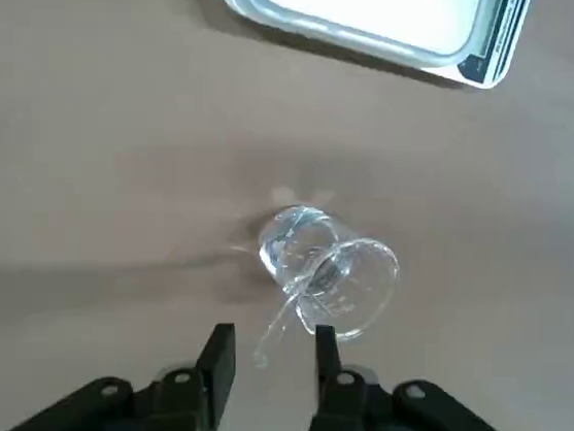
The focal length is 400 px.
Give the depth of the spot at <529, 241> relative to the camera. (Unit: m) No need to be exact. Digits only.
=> 0.36
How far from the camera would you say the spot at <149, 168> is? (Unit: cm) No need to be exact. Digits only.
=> 22
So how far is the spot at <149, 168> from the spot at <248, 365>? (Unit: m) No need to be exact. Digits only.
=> 0.15
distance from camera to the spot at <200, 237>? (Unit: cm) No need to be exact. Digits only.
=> 24
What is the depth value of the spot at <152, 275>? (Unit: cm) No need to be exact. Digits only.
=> 24
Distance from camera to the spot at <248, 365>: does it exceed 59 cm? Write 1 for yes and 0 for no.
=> 0
